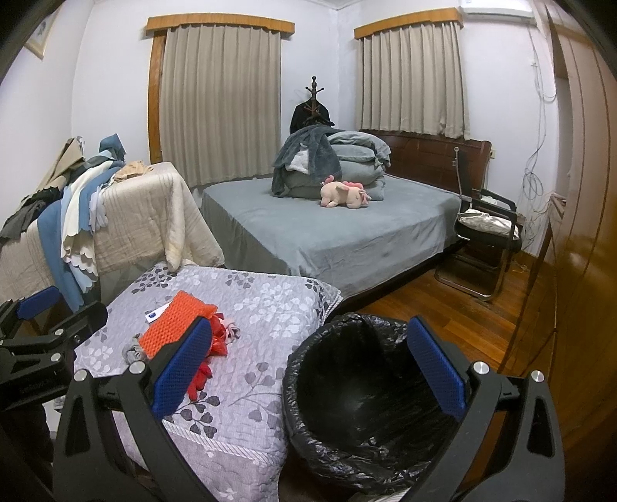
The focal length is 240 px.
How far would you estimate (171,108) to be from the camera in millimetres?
1863

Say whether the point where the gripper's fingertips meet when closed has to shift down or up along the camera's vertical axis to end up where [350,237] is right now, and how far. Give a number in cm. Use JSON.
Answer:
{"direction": "up", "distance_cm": 10.7}

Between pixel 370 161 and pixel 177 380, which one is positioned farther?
pixel 370 161

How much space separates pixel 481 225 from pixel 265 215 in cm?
131.6

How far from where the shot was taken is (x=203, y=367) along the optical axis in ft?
1.182

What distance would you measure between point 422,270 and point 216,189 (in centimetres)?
185.6

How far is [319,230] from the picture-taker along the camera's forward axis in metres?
1.065

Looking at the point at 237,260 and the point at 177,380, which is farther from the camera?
the point at 237,260

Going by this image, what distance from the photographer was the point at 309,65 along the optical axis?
8.173 ft

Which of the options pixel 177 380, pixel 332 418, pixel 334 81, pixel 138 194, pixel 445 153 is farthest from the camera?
pixel 334 81

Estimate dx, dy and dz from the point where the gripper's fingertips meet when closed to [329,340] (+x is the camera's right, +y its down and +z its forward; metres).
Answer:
(0.036, 0.129, 0.300)

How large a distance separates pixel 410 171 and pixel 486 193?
110.4cm

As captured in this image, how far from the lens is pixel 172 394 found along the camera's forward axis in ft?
0.241

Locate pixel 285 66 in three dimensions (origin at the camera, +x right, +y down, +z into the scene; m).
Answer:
(-0.310, -2.418, 2.360)

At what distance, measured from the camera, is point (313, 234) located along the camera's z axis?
1.017 m

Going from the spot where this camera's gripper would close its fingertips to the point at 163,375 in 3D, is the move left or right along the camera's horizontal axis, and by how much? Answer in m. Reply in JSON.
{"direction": "left", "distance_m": 0.059}

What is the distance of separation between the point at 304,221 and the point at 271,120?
2103 millimetres

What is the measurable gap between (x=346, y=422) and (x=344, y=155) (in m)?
1.532

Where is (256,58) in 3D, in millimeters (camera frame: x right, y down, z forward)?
(-640, -2346, 2070)

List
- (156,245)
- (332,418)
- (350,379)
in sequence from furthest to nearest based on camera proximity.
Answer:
(156,245) > (350,379) > (332,418)

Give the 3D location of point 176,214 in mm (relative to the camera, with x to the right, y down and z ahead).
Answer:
(-422, -124, 659)

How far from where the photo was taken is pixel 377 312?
1245 millimetres

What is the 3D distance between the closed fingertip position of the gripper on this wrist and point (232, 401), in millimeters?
308

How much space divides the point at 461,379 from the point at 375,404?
0.465 metres

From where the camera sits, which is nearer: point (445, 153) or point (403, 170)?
point (445, 153)

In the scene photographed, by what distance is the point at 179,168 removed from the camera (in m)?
2.213

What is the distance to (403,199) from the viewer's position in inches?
64.59
